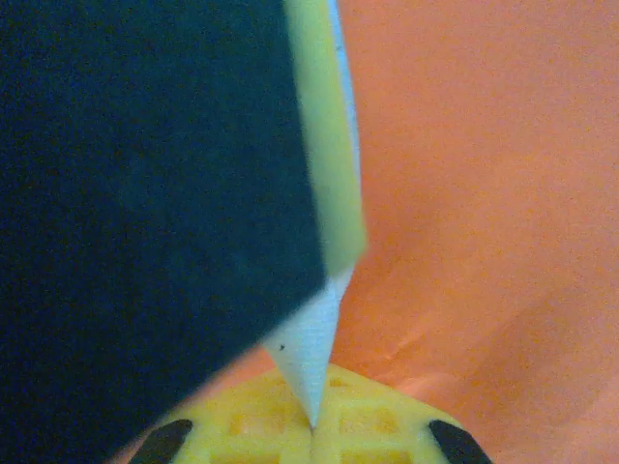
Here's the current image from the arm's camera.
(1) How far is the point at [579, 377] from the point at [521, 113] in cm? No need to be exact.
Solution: About 6 centimetres
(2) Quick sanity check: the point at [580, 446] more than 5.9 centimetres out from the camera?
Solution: Yes
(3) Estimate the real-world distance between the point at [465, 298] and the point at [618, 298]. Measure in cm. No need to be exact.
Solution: About 3 centimetres
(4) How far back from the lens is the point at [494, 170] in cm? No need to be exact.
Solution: About 9 centimetres
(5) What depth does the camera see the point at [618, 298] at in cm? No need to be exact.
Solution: About 9 centimetres
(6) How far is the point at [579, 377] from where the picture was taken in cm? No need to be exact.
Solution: About 9 centimetres
